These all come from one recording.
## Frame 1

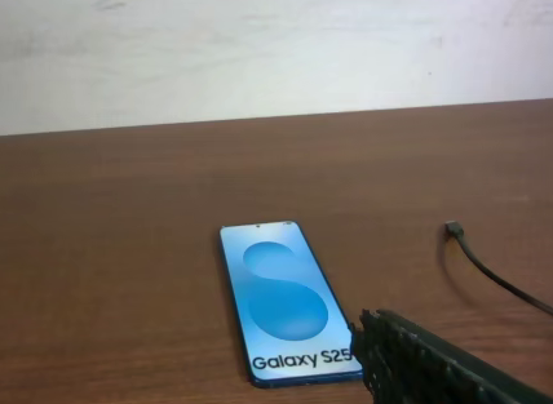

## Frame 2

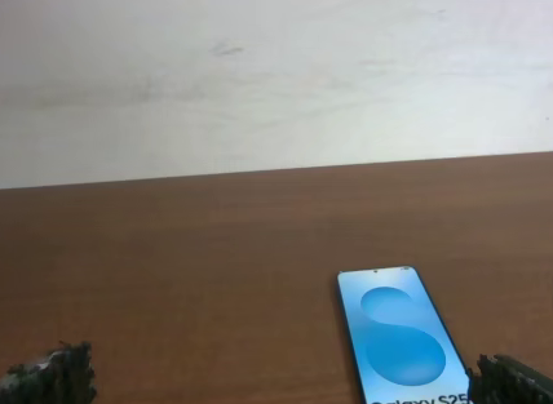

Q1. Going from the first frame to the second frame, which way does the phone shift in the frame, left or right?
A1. right

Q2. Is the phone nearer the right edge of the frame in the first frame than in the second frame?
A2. no

